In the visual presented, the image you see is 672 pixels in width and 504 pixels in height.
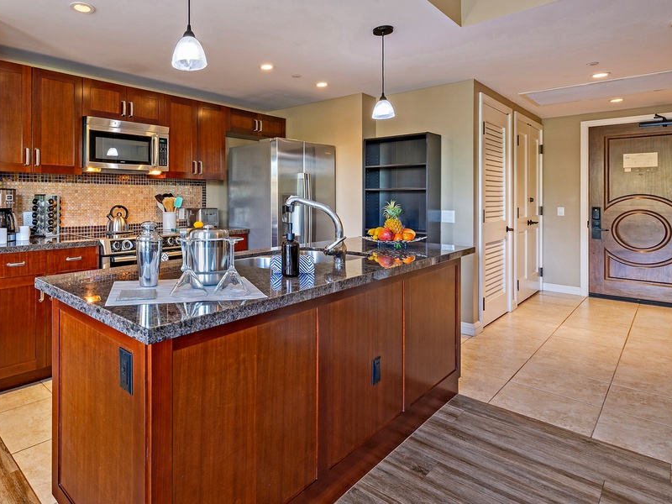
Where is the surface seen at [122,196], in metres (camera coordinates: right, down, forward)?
(-1.97, -0.51, 4.05)

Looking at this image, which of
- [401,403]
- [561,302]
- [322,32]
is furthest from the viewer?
[561,302]

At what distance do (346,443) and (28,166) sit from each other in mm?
2964

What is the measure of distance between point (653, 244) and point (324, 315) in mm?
5164

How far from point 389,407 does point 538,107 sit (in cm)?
436

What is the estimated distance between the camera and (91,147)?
348 cm

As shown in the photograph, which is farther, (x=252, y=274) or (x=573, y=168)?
(x=573, y=168)

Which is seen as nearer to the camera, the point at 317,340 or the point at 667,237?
the point at 317,340

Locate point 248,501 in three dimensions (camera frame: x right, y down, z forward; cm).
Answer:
(-29, 83, 146)

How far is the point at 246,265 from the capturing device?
2.19m

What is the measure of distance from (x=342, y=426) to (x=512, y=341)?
2570mm

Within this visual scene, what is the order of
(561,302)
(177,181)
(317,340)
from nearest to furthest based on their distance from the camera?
(317,340), (177,181), (561,302)

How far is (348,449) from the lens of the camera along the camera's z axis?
6.27 ft

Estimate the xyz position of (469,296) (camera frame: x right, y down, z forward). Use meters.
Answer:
(1.24, 0.42, 4.09)

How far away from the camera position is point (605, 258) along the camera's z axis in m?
5.52

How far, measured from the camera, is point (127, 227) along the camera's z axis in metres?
3.93

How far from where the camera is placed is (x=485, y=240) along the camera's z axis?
4231 millimetres

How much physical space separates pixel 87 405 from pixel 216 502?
1.77 ft

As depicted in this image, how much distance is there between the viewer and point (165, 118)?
396cm

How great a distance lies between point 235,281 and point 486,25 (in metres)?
2.35

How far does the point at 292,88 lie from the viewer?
428 centimetres

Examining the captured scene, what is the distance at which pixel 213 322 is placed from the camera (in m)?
1.22
